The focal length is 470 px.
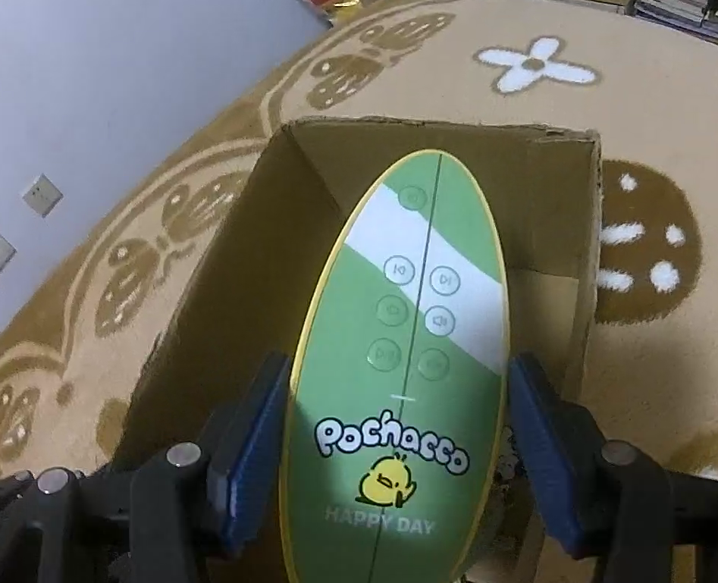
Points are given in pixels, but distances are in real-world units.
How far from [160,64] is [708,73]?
1153 millimetres

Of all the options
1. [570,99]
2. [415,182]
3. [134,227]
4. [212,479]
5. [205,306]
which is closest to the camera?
[212,479]

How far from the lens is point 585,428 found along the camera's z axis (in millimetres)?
82

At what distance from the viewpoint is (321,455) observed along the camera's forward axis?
10.3 centimetres

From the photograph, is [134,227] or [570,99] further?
[134,227]

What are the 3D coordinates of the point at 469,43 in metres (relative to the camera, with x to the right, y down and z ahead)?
(0.101, -0.231, 0.385)

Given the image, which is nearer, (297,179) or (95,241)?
(297,179)

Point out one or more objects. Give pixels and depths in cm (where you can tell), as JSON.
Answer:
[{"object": "cardboard box", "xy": [448, 141]}, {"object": "green oval speaker", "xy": [402, 383], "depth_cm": 10.9}]

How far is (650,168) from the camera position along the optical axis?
247 mm

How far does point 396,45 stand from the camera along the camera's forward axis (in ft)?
1.439

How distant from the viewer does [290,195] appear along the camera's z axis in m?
0.215

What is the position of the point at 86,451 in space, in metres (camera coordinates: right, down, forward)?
(-0.208, 0.125, 0.297)

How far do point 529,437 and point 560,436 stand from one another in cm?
1.2

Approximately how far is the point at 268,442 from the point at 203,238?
0.304 m

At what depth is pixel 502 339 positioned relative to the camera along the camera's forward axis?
0.113 m

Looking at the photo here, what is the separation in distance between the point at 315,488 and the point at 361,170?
0.515 ft

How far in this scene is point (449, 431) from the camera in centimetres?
10.5

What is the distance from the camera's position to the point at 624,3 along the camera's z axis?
767mm
